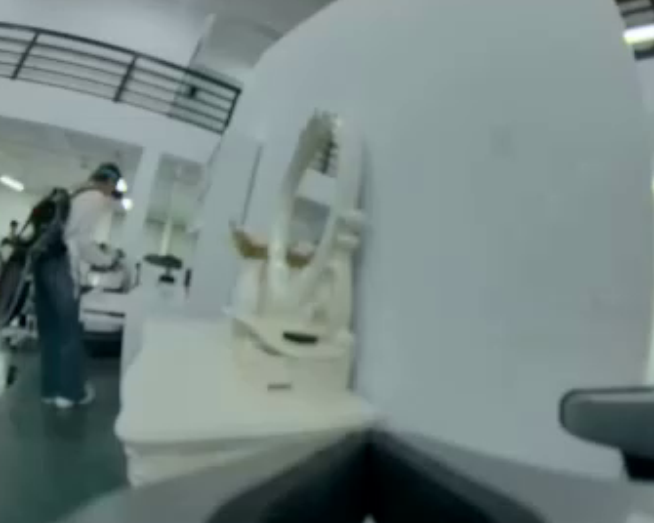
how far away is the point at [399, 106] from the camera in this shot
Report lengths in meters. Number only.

0.752

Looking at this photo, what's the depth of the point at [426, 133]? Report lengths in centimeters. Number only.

64.0

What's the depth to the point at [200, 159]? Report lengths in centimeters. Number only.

367.3

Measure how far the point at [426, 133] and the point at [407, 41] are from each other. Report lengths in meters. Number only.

0.420

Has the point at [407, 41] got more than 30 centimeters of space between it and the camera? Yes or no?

yes

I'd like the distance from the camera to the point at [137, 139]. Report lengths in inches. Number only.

127.1

